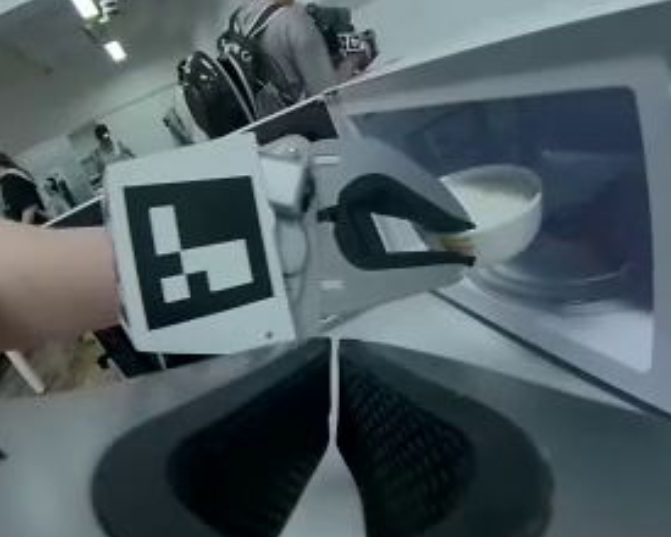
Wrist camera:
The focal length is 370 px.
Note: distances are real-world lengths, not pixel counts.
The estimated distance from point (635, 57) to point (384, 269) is 15.5cm.
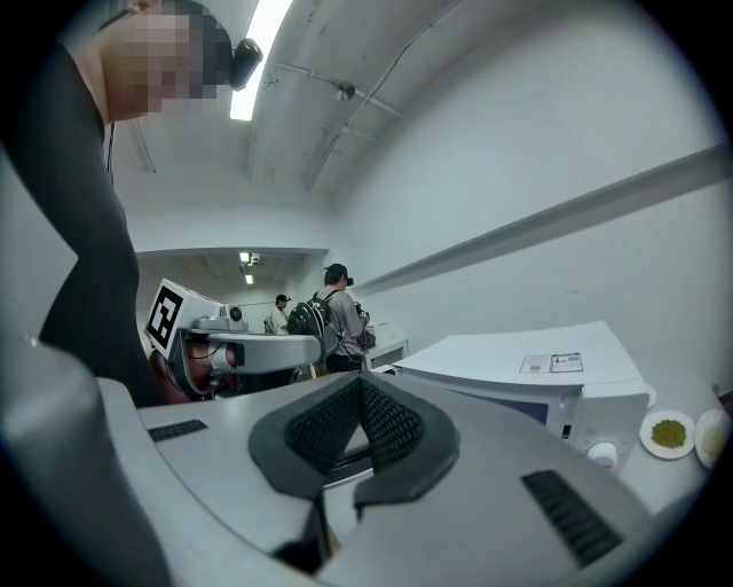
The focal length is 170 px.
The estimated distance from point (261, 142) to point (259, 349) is 261.0cm.
